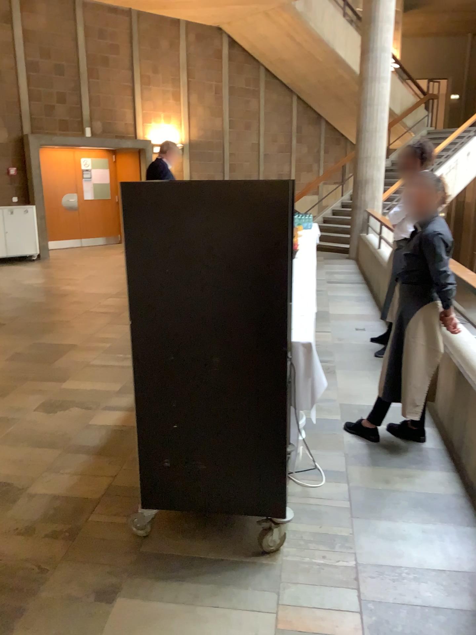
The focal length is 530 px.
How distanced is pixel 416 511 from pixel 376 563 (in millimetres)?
445

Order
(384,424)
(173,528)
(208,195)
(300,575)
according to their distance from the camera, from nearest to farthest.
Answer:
(208,195), (300,575), (173,528), (384,424)

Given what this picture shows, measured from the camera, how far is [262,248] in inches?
75.9

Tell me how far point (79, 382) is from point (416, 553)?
2.74 meters

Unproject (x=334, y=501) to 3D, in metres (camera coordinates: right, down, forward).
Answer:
(0.46, 0.90, 2.57)

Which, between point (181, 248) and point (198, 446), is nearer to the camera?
point (181, 248)

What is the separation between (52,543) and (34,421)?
50.1 inches

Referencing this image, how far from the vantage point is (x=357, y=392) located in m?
3.86

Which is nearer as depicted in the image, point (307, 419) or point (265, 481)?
point (265, 481)

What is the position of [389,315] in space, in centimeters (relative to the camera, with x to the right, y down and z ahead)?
(85, 0, 298)

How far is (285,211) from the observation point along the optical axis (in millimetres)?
1883

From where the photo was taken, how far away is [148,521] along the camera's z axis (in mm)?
2346

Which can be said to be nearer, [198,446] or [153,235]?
[153,235]

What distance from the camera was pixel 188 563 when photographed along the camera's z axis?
217 centimetres

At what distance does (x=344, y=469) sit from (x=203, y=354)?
4.14 feet

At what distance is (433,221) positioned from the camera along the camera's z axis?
9.13 feet

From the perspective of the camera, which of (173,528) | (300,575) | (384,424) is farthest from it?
(384,424)

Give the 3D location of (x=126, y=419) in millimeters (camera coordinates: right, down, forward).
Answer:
(-736, 677, 3461)

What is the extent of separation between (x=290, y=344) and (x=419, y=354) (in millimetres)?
1152

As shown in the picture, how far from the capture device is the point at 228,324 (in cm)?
201

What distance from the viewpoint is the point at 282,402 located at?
2.07m

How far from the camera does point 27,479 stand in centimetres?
278

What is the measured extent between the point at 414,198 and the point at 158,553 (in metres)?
2.14
